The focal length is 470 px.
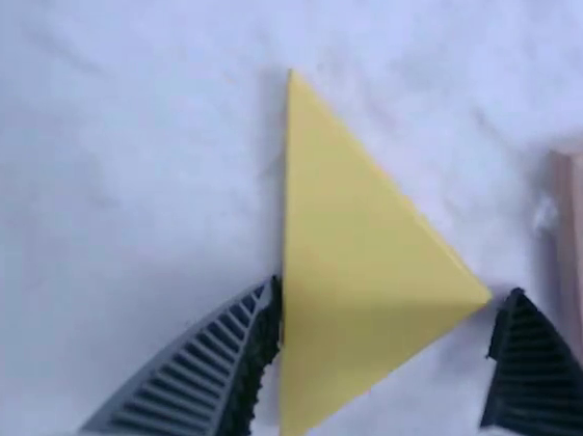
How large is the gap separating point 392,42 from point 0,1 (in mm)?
81

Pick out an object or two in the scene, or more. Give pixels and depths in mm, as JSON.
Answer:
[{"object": "flat yellow wooden triangle", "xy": [356, 274], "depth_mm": 116}, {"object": "white bench", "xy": [116, 118], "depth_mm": 104}]

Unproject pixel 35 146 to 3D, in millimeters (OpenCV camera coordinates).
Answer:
(-57, -16, 107)

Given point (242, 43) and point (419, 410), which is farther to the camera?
point (419, 410)

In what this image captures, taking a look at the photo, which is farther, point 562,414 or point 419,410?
point 419,410

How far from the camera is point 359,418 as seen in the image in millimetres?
133

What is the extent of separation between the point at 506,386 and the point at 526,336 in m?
0.014

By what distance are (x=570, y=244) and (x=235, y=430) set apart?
0.082m

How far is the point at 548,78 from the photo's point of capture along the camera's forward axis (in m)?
0.100

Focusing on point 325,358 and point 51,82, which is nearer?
point 51,82

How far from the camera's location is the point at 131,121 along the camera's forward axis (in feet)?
0.342

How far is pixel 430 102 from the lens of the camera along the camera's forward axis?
10.2 centimetres

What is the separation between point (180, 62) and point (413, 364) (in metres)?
0.094

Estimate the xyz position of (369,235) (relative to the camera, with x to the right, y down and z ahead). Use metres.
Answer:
(0.019, 0.004, 0.112)

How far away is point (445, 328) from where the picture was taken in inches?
4.62

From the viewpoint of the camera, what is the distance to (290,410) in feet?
0.429

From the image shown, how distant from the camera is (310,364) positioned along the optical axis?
126 millimetres

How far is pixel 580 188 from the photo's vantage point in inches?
3.91
